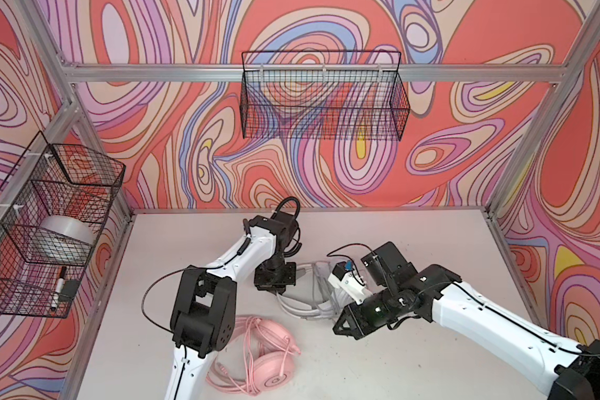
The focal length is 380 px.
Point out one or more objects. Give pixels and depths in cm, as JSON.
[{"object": "white tape roll", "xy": [58, 239], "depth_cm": 71.0}]
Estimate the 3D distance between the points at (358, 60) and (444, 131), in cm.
33.4
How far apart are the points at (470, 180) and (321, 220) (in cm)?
48.7
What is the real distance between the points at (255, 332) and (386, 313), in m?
0.33
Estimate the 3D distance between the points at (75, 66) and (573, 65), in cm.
117.7
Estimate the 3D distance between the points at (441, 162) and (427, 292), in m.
0.72
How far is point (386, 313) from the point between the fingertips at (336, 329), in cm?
14.5
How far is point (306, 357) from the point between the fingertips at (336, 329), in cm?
16.2
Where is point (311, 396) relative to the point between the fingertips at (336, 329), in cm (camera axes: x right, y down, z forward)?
-4.9, 16.0, 5.3
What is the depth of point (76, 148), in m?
0.84
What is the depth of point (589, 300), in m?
0.86
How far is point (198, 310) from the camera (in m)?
0.64
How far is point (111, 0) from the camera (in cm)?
82.6
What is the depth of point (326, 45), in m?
0.91
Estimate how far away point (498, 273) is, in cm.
110.4
